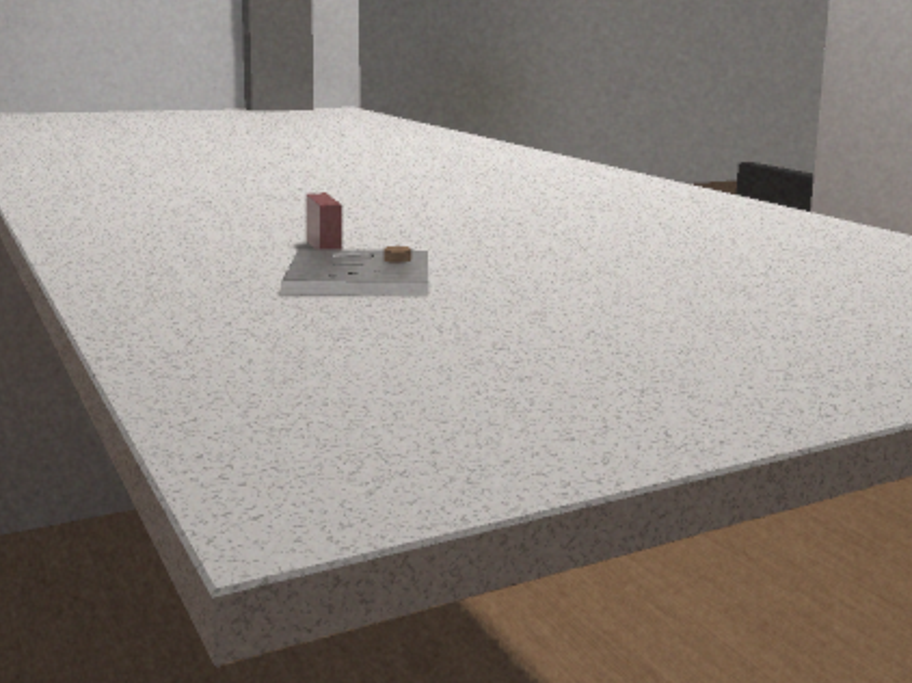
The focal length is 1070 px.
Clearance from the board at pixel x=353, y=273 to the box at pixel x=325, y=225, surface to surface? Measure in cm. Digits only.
1.8
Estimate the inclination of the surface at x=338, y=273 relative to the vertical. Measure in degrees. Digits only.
88
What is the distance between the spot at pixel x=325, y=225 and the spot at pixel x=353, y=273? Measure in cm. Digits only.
10.1
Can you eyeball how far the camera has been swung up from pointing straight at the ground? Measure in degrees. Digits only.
73
